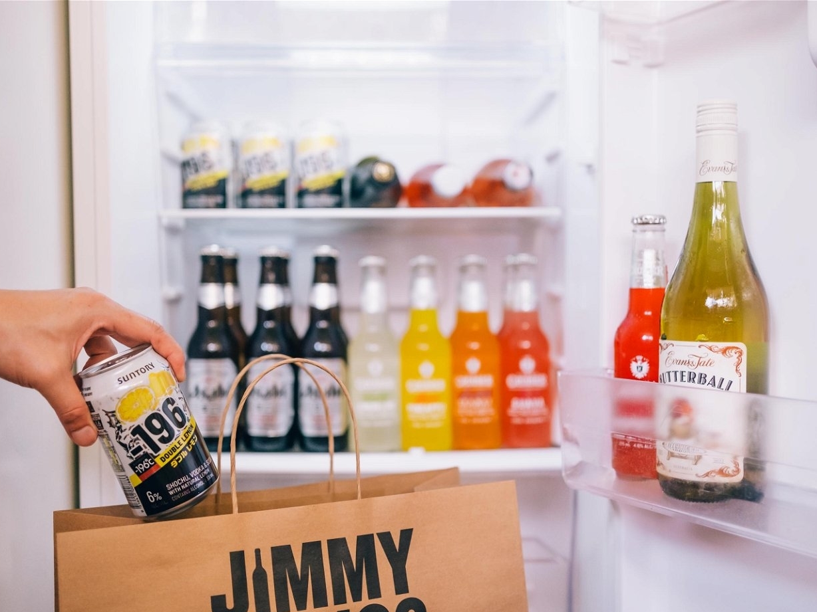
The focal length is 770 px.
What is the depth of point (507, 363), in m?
0.86
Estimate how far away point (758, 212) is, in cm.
61.4
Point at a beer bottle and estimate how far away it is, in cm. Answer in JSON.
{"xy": [211, 354], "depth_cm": 81.5}
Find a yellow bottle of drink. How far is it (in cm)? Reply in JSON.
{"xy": [424, 366], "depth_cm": 83.2}
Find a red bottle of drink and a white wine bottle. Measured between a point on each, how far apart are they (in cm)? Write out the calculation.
Red bottle of drink: pixel (640, 351), depth ≈ 65.0 cm
White wine bottle: pixel (714, 333), depth ≈ 61.1 cm
Gap in the image plane ≈ 4.9 cm
Depth gap = 65.0 - 61.1 = 3.9 cm
Total distance = √(gap in the image plane² + depth gap²) = √(4.9² + 3.9²) = 6.3 cm
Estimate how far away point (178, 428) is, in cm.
56.0
